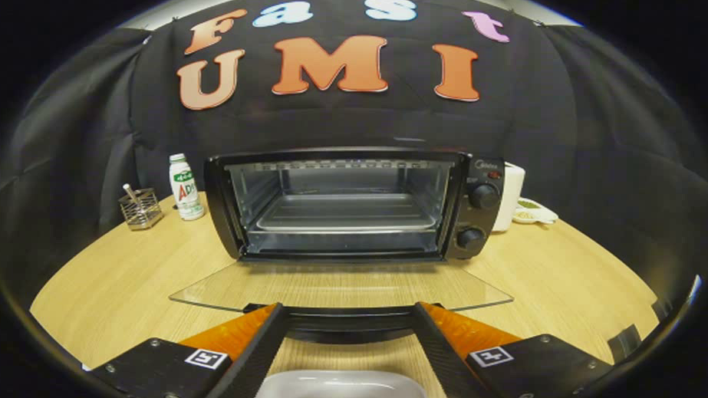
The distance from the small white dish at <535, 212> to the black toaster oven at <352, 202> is 19.4 inches.
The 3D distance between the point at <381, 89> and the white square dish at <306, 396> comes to 33.2 inches.
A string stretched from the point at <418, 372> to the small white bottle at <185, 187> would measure 23.7 inches.
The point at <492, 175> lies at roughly 10.8 inches from the camera.
